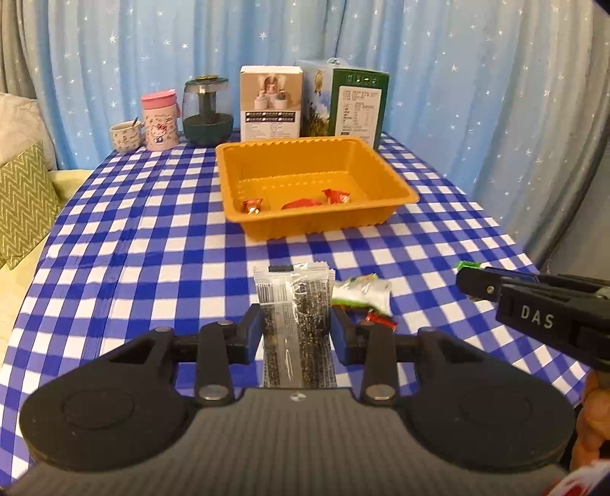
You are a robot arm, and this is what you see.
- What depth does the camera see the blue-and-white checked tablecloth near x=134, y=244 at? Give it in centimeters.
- The blue-and-white checked tablecloth near x=134, y=244 sits about 35.9 centimeters away.
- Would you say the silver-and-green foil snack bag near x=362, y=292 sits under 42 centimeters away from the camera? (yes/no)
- Yes.
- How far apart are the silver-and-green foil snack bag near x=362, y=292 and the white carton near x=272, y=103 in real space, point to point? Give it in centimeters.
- That's roughly 45.5 centimeters.
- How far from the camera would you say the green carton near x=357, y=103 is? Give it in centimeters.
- Approximately 51.3 centimeters.
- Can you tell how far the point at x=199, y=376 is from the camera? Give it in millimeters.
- The point at x=199, y=376 sits about 65 millimeters away.
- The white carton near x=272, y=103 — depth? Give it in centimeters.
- 56.2 centimeters, roughly.
